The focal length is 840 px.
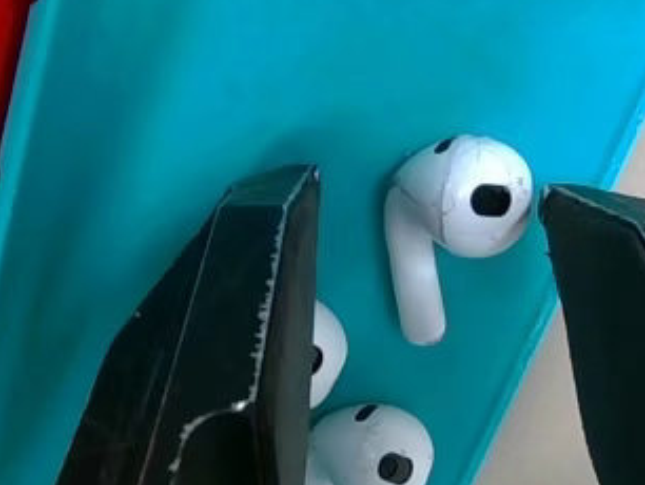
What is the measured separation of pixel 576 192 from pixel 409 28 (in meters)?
0.029

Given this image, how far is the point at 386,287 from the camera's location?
0.118 m

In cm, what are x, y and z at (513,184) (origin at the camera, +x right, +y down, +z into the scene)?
(2.4, -0.7, 10.4)

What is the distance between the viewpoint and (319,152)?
0.111 metres

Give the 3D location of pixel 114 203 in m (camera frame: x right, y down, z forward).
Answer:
(-0.025, -0.005, 0.104)

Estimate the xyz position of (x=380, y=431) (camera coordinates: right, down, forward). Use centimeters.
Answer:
(0.8, 2.6, 11.9)

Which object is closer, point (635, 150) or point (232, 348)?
point (232, 348)

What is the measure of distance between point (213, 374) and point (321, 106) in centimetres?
5.1

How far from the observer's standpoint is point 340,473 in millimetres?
120

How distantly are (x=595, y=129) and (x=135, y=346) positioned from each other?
7.1 centimetres

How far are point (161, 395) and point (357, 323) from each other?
2.25 inches

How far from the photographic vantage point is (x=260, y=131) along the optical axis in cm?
10.8

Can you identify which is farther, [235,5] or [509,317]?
[509,317]

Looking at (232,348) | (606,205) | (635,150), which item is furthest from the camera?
(635,150)

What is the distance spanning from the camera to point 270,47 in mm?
103

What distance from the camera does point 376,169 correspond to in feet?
0.370

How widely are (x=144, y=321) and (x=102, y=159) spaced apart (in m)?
0.034

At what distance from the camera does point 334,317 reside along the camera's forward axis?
11.7cm

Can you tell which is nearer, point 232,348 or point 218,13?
point 232,348

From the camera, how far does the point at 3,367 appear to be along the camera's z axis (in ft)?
0.329

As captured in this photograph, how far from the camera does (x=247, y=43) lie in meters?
0.102

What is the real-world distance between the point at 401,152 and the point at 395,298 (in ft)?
0.066

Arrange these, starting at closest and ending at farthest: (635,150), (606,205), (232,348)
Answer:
1. (232,348)
2. (606,205)
3. (635,150)
